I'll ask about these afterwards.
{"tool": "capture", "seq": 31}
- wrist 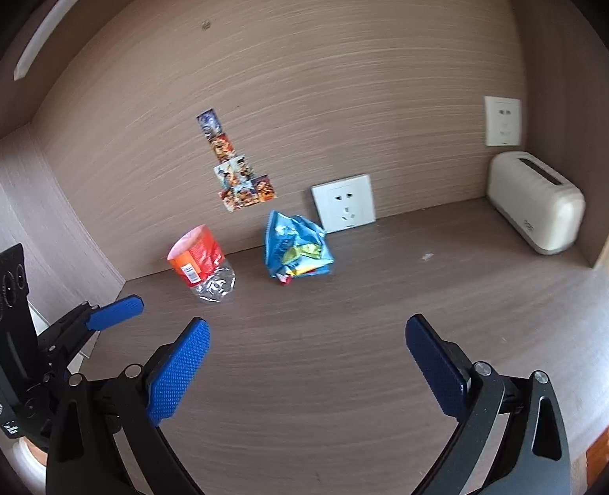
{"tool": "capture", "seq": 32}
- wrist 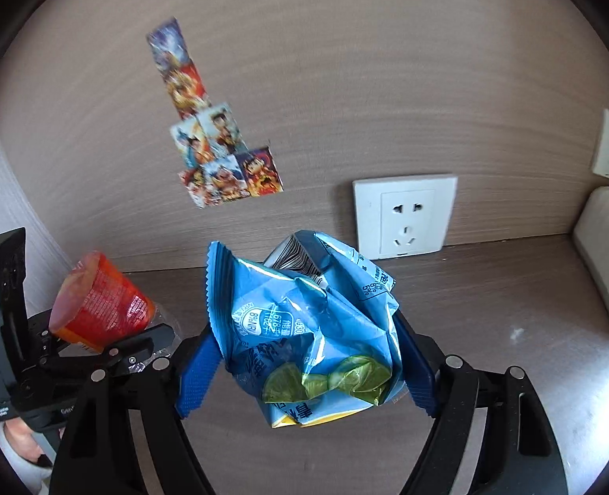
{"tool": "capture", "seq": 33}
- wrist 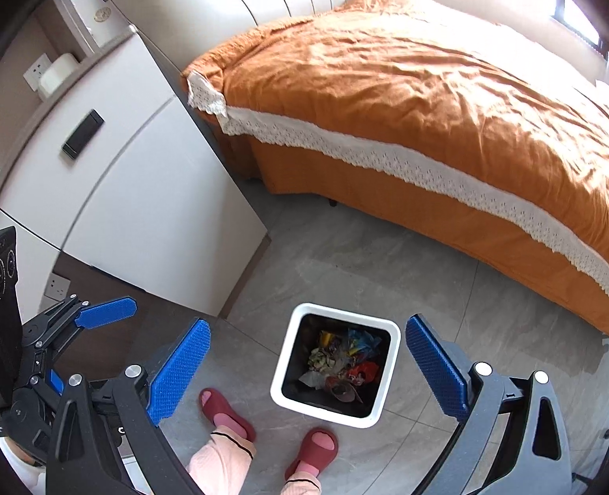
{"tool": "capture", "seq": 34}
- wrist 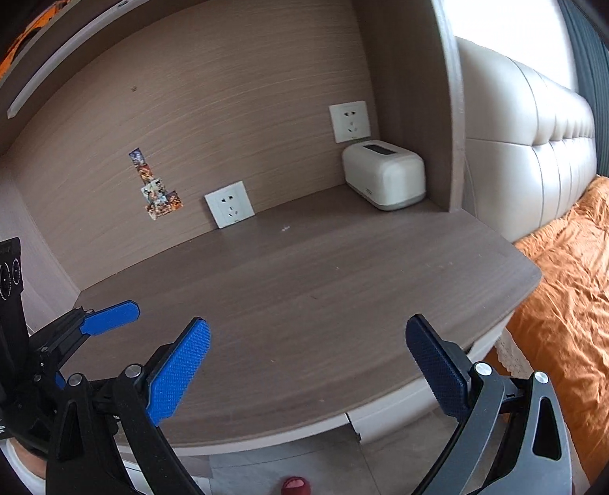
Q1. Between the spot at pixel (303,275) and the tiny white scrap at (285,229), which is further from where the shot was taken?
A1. the tiny white scrap at (285,229)

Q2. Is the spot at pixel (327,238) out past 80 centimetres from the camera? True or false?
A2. false

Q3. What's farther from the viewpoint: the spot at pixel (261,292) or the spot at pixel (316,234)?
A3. the spot at pixel (316,234)

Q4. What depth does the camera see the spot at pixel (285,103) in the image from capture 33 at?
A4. 45.0 centimetres

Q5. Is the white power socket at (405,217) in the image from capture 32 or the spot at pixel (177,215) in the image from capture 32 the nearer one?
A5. the white power socket at (405,217) in the image from capture 32

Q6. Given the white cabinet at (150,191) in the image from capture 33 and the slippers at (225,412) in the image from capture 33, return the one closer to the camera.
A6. the white cabinet

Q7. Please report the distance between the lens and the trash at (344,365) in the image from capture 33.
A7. 57.6 centimetres

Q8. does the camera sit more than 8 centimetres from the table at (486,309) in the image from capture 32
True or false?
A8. true

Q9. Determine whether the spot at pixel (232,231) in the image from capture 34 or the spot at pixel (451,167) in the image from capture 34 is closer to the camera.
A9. the spot at pixel (451,167) in the image from capture 34

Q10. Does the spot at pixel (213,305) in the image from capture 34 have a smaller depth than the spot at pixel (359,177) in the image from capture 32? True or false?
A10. false

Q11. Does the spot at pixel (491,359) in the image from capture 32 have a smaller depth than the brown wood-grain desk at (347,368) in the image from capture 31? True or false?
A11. true

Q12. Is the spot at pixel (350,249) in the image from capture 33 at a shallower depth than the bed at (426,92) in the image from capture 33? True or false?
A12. false

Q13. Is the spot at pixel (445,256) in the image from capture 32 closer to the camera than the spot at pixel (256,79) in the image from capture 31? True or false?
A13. true

